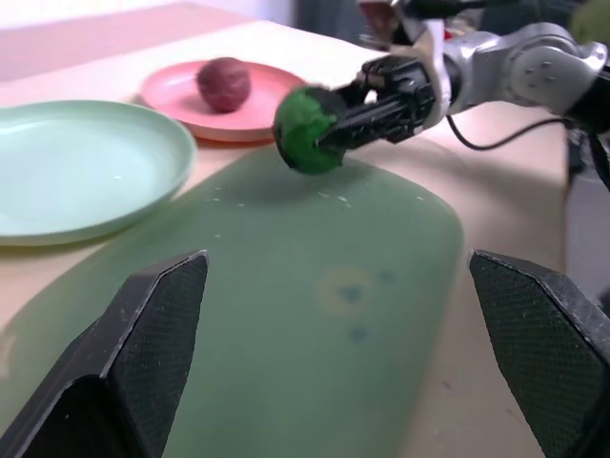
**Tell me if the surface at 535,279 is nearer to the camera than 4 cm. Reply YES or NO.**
NO

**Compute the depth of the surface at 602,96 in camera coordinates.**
29.4 cm

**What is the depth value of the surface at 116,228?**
25.5 cm

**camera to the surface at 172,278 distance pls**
8.0 cm

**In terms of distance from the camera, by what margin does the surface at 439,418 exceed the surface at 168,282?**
11.0 cm

